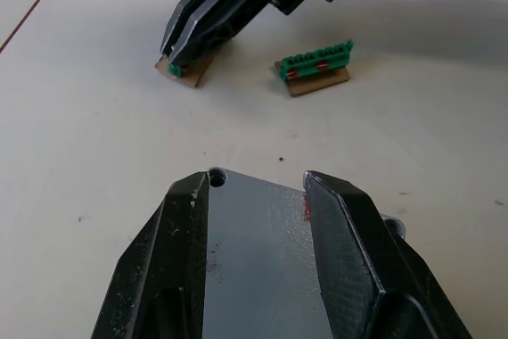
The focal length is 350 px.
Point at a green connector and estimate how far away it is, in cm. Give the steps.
Location: (326, 59)
Opposite edges: (279, 71), (350, 52)
Size in the image = sqrt((350 - 279)^2 + (71 - 52)^2) = 73 px
True size ≈ 4.6 cm
Depth = focal length * true size / size in the image = 350 * 4.6 / 73 = 22.1 cm
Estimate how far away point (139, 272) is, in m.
0.062
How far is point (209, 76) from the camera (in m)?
0.232
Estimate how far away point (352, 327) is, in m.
0.066
